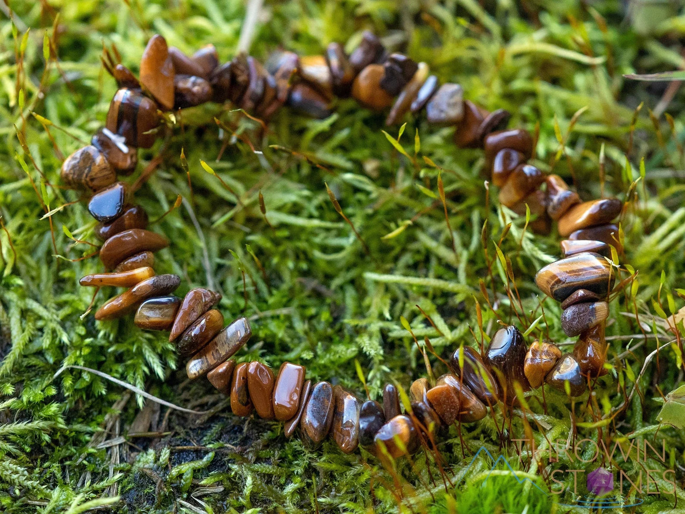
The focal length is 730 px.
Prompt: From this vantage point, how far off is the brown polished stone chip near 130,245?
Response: Roughly 8.7cm

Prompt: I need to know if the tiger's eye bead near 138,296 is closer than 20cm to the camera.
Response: Yes

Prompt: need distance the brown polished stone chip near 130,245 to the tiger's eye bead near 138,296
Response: Roughly 0.7cm

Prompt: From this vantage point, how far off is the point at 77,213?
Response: Roughly 9.3cm

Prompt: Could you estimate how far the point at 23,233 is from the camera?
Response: Roughly 9.3cm

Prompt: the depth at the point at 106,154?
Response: Roughly 9.0cm

